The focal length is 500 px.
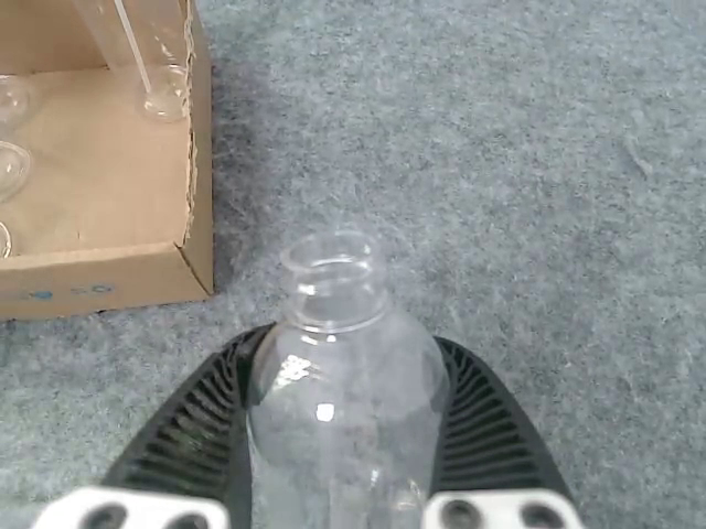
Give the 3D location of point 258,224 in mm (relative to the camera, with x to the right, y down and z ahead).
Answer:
(-45, -19, 249)

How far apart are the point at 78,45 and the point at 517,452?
0.299 m

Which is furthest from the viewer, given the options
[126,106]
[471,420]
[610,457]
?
[126,106]

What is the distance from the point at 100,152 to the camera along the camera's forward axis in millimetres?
265

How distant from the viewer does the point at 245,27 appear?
30.7 centimetres

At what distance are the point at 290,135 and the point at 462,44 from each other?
11.8 centimetres

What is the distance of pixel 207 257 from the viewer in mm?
227

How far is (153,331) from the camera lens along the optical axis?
227 mm

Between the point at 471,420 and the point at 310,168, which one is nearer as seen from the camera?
the point at 471,420

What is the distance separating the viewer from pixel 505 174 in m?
0.257

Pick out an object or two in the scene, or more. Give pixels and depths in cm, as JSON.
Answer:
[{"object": "uncapped bottle", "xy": [343, 423], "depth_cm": 11.6}]

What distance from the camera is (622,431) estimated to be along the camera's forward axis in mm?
203

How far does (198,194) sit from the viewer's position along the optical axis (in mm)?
214

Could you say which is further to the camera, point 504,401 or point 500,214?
point 500,214

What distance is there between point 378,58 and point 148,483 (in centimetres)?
26.8

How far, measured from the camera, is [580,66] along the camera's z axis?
0.288m

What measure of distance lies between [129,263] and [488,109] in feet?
0.654

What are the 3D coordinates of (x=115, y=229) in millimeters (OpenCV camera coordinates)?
(-114, -16, 246)
